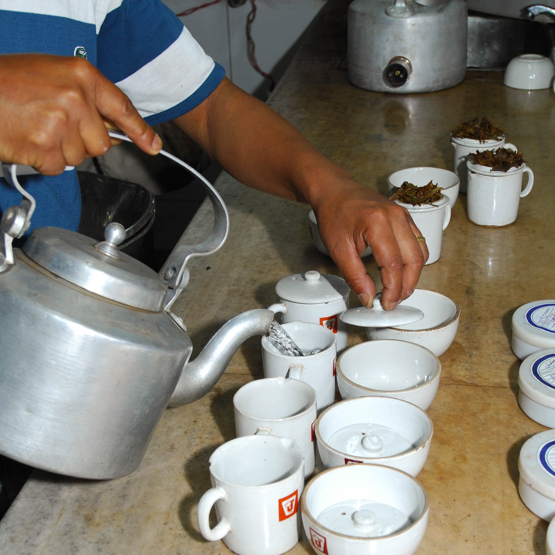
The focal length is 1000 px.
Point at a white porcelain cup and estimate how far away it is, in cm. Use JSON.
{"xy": [278, 413], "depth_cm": 88.5}
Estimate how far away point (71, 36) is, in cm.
103.2
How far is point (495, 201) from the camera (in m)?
1.30
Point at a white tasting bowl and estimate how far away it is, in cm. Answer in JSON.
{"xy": [379, 417], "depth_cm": 87.6}
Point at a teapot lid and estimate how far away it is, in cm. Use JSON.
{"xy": [97, 265], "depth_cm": 74.6}
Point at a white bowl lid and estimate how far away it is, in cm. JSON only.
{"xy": [381, 316], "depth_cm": 94.8}
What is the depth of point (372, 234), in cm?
95.9
